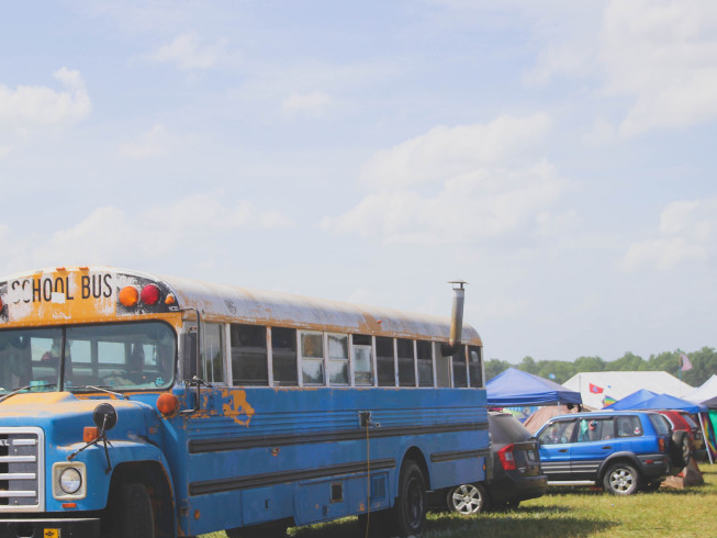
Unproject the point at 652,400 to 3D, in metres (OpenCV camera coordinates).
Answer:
(8.83, 3.95, 34.73)

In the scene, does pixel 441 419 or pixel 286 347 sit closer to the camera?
pixel 286 347

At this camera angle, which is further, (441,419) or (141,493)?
(441,419)

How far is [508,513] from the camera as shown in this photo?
1792 cm

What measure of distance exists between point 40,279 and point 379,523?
583 cm

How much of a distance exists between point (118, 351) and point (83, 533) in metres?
1.92

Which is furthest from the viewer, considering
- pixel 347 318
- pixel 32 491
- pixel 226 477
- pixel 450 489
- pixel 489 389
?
pixel 489 389

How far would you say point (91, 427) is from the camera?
344 inches

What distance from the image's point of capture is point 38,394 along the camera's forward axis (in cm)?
973

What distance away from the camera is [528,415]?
36.3 meters

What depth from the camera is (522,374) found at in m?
33.4

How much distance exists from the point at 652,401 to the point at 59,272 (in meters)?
27.4

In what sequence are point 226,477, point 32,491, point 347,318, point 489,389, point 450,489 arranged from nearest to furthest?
point 32,491 < point 226,477 < point 347,318 < point 450,489 < point 489,389

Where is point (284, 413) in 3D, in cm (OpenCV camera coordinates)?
(-74, 145, 1145)

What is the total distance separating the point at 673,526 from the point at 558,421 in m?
7.60

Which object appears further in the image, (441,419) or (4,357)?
(441,419)

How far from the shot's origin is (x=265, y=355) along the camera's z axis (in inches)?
443

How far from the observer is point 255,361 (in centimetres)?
1106

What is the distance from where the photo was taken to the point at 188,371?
967cm

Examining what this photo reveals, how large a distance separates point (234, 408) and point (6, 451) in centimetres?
241

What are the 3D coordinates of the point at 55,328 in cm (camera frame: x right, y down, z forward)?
(-268, 53, 1002)

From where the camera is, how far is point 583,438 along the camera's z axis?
22343mm

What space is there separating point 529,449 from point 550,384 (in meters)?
14.4
